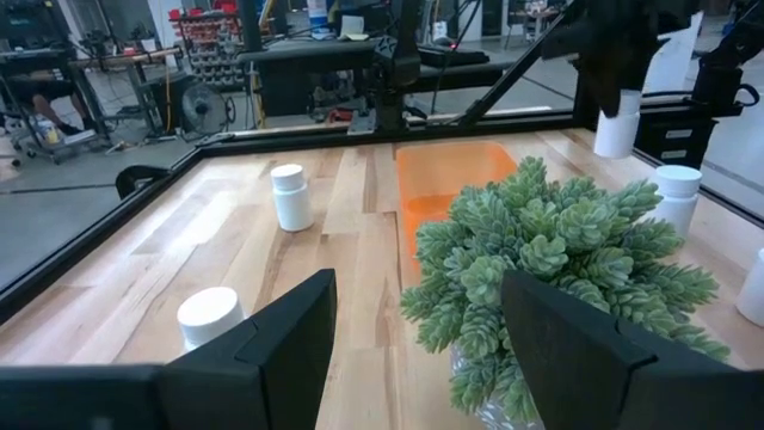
[request] Using the bottle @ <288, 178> as the anchor, say whether the orange basket @ <442, 167> is right or left of it in the image.
[reply] right
[request] If someone dragged the orange basket @ <442, 167> to the cap @ <210, 312>, would that drag bring the object closer to the camera or farther from it?
[reply] closer
[request] Horizontally in the photo, is the path from the cap @ <210, 312> to the orange basket @ <442, 167> to the right or to the left?
[reply] right
[request] With respect to the picture, does the bottle head down or up to reach the cap @ <210, 312>?
[reply] down
[request] To get to the cap @ <210, 312>, what vertical direction in the photo does the orange basket @ <442, 167> need to move in?
[reply] down
[request] depth check: moving the cap @ <210, 312> to the bottle, does it go closer to the camera or farther from it?
[reply] farther
